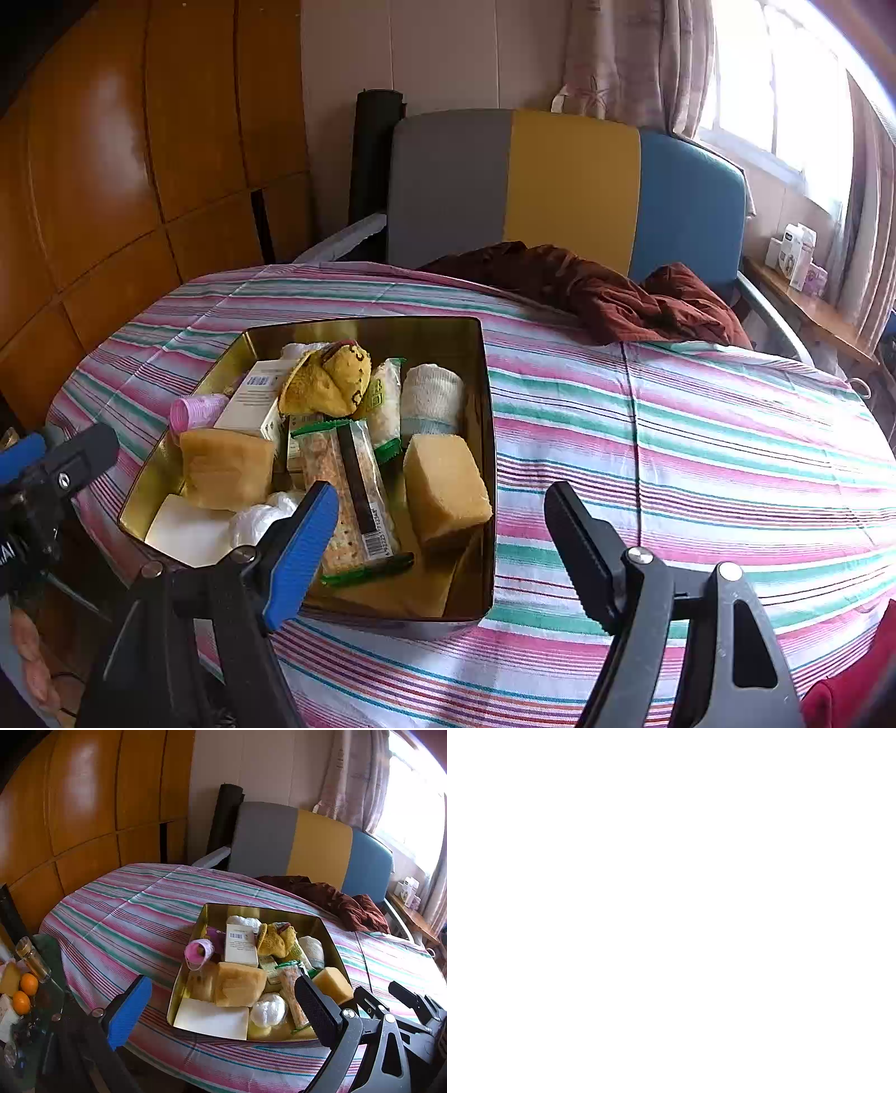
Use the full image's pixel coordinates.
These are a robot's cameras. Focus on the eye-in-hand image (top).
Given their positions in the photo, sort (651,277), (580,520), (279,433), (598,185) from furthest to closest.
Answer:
(598,185) > (651,277) > (279,433) > (580,520)

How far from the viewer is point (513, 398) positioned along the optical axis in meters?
0.33

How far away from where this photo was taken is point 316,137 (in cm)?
109.7

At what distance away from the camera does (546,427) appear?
298 mm

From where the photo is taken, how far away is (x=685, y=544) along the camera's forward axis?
201 mm

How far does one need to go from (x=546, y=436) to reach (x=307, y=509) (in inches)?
9.28

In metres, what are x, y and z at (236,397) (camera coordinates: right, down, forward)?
(-0.177, 0.005, 0.262)

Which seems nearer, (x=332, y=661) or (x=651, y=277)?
(x=332, y=661)

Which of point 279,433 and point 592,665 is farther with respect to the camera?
point 279,433

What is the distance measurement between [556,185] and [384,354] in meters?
0.77

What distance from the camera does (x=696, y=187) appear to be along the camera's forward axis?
645 mm

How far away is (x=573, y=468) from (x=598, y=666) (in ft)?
0.52

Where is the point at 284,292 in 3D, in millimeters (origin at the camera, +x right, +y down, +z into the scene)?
(-276, -177, 551)

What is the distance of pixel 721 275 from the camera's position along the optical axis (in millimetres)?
727

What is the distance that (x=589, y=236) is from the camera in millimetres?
825

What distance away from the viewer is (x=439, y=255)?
3.302ft

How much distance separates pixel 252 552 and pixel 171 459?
0.835 ft

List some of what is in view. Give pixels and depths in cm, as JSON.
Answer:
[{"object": "yellow sponge", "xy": [445, 487], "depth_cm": 19.0}]
